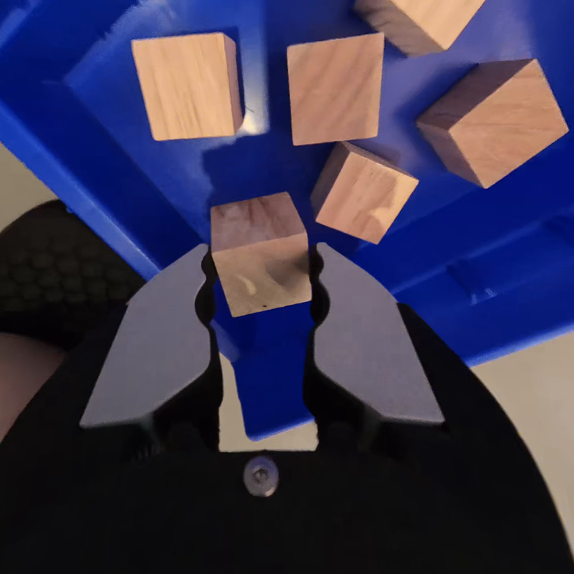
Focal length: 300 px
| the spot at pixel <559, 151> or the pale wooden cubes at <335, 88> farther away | The spot at pixel <559, 151>. |
